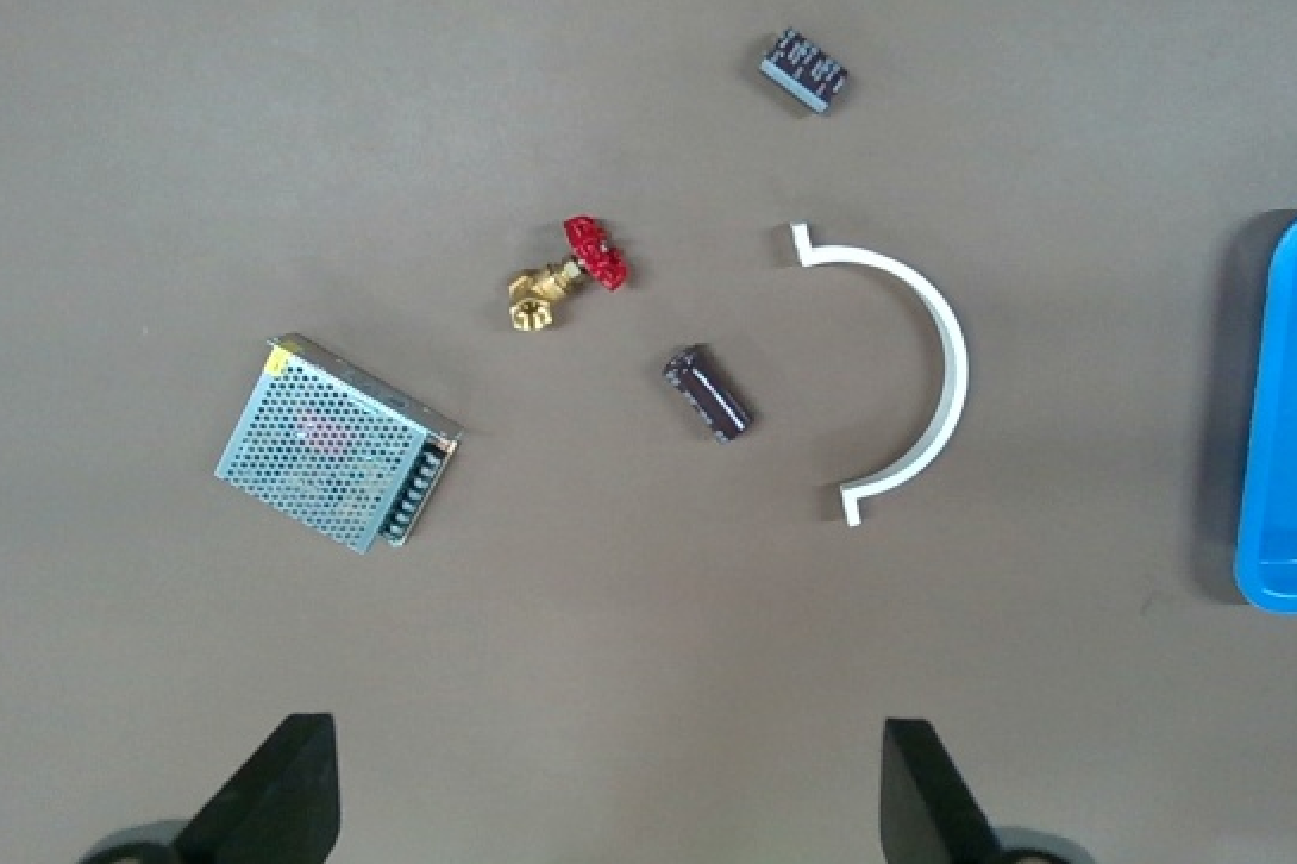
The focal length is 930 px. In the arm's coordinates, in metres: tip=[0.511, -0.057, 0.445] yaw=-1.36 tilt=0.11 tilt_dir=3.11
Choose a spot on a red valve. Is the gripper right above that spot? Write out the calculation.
Red valve: pixel (593, 248)
Spot straight below the gripper: (669, 383)
Offset right in the picture ≈ -0.043 m
Offset up in the picture ≈ 0.086 m
Picture right, in the arm's axes = (cos(yaw), sin(yaw)) = (cos(-1.36), sin(-1.36)) = (0.209, -0.978)
Picture up, in the arm's axes = (-sin(yaw), cos(yaw)) = (0.978, 0.209)
Move = offset right * picture right + offset up * picture up = -0.043 * (0.209, -0.978) + 0.086 * (0.978, 0.209) = (0.075, 0.060) m
New position = tip + move = (0.511, -0.057) + (0.075, 0.060) = (0.586, 0.003) m
Length of the move = sqrt(0.075^2 + 0.060^2) = 0.096 m
Lined up (within 0.02 m)? 0.096 >= 0.02, so no
